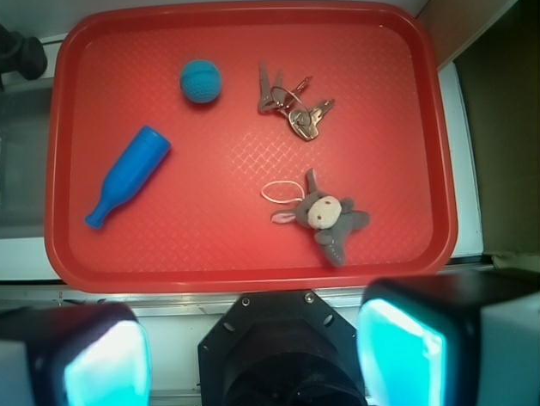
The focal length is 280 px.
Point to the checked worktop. I can't see the checked worktop here.
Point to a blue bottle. (x=129, y=176)
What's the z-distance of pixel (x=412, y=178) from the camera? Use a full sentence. The camera sees pixel (x=412, y=178) at a depth of 0.298 metres.
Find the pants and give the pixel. I can't spot any pants.
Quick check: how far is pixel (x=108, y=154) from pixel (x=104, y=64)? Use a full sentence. The direct distance between pixel (x=108, y=154) and pixel (x=104, y=64) works out to 0.100 metres.
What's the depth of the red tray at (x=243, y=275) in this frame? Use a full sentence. From the lens, the red tray at (x=243, y=275) is about 0.268 metres away.
